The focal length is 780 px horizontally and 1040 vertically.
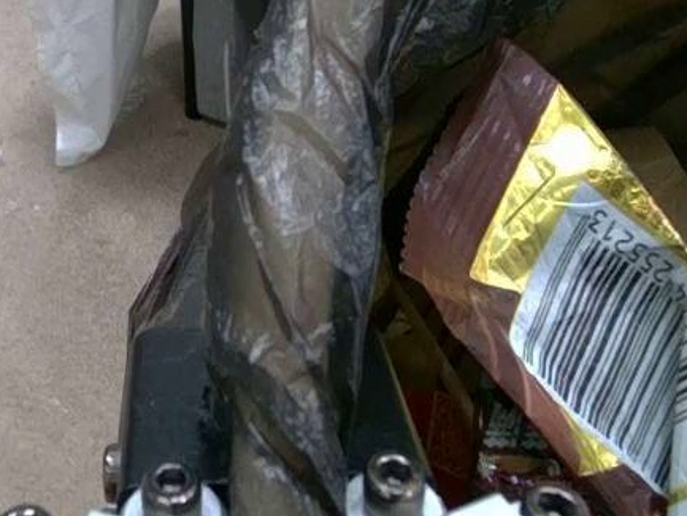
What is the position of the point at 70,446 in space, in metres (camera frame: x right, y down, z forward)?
(-0.241, 0.126, 0.654)

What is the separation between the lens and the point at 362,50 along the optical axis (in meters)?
0.128

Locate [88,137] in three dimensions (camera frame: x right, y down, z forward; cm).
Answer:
(-30.2, -10.8, 87.8)

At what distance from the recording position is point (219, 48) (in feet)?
2.988

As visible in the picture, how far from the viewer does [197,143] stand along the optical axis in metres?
0.947

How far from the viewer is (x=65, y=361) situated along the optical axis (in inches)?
27.93

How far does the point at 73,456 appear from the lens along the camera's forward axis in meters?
0.648

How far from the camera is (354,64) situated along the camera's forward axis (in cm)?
12.7

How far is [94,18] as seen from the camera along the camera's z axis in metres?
0.814

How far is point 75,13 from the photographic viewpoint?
2.643 ft

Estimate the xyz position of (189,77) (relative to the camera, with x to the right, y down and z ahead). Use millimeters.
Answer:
(-194, -172, 955)

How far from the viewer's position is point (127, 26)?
0.859 metres
